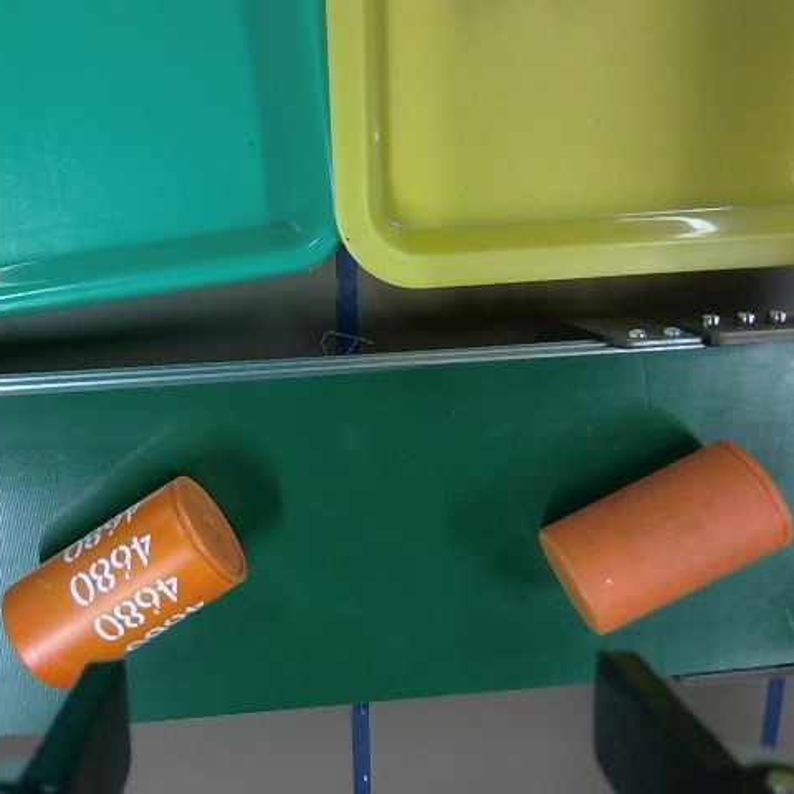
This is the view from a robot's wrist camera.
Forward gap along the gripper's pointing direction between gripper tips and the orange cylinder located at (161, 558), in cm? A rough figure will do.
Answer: 11 cm.
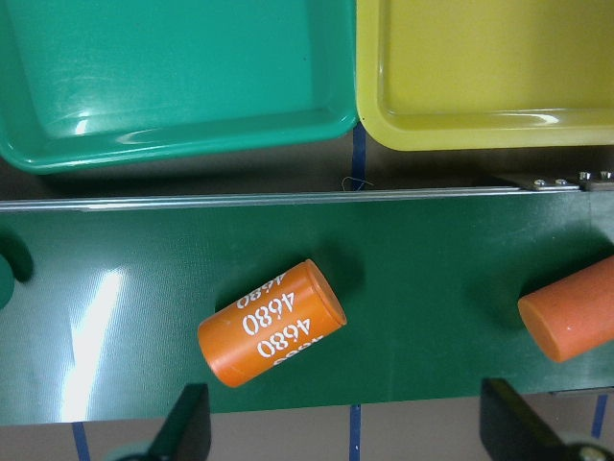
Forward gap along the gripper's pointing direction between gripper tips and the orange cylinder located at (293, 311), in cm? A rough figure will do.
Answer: 9 cm.
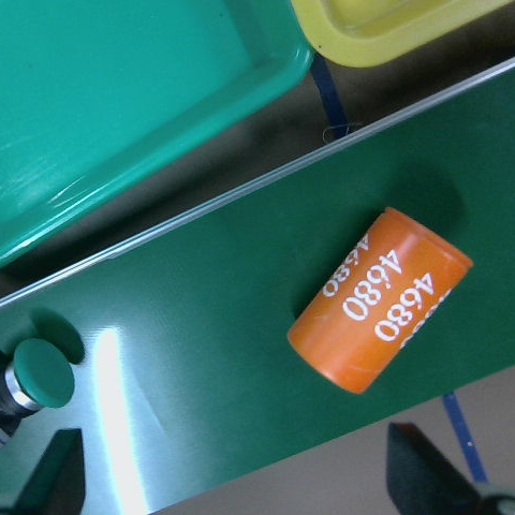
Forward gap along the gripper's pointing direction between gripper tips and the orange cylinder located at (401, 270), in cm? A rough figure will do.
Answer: 7 cm.
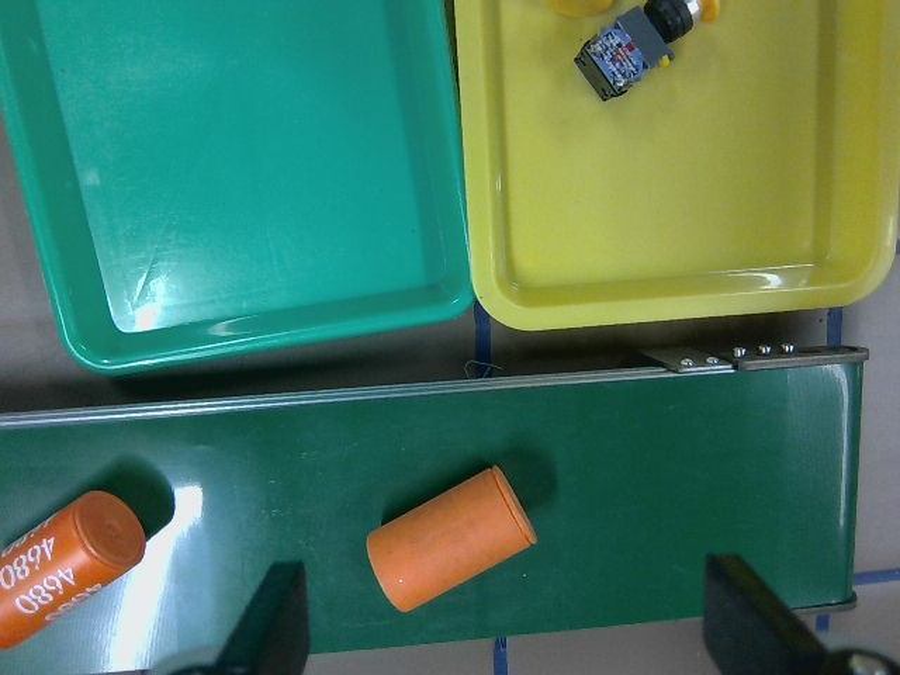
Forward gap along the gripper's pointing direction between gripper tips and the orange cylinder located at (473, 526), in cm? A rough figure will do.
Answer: 18 cm.
